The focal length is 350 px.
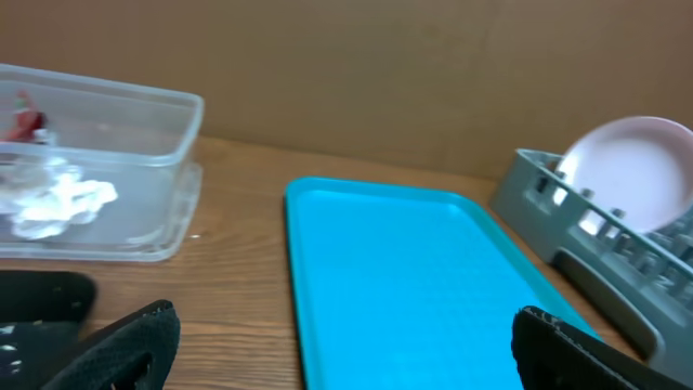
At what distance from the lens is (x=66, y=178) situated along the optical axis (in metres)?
0.28

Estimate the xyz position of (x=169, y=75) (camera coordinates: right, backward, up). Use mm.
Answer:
(-268, -522, 181)

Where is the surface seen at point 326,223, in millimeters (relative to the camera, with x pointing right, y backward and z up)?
(-28, -445, -34)

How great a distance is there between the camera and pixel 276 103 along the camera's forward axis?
570 mm

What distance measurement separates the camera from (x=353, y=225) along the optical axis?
0.45 meters

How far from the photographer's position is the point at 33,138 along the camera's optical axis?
0.26 m

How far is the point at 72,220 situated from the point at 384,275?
0.30m

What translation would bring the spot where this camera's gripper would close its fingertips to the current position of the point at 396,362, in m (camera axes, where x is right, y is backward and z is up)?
(0.042, -0.202, -0.107)

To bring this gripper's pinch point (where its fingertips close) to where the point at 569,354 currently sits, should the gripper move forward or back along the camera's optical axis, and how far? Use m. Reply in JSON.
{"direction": "back", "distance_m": 0.023}

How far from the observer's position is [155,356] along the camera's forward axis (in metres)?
0.08

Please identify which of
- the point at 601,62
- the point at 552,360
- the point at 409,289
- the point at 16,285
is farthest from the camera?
the point at 601,62

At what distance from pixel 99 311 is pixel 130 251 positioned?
6.1 centimetres

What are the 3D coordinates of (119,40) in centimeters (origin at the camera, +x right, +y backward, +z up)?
(-32.2, -48.9, 21.9)

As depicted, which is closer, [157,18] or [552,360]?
[552,360]

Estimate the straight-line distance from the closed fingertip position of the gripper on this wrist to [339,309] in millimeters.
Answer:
249

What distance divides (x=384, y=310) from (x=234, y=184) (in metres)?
0.27

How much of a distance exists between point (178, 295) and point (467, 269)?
32.1cm

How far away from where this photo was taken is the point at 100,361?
0.07m

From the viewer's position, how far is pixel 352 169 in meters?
0.61

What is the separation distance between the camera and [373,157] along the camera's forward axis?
652 millimetres

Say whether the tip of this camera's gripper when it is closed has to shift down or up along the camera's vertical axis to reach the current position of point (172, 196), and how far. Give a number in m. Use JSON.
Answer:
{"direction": "up", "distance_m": 0.033}

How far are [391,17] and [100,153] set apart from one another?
0.44m

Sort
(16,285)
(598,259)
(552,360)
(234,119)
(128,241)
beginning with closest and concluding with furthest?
1. (552,360)
2. (16,285)
3. (128,241)
4. (598,259)
5. (234,119)

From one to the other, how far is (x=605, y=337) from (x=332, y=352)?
314 millimetres

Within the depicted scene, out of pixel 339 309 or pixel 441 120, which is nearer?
pixel 339 309

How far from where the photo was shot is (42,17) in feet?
1.53

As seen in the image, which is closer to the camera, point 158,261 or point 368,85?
point 158,261
